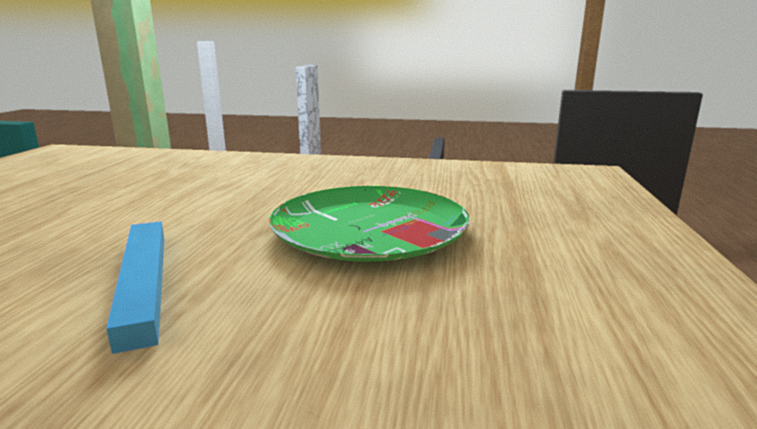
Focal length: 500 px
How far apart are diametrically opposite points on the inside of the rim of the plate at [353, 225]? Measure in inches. 6.2
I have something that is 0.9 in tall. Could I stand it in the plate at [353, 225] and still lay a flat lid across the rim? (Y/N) N
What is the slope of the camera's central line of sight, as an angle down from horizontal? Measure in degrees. 20
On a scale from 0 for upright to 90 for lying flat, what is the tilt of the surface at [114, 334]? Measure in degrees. 0
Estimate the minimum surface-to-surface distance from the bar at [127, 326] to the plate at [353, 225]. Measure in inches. 3.0
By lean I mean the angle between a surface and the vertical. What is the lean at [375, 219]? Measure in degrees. 90
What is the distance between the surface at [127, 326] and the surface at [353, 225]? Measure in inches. 7.8
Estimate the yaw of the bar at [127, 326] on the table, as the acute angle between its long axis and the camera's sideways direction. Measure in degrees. 69
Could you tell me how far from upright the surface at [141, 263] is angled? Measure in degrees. 90
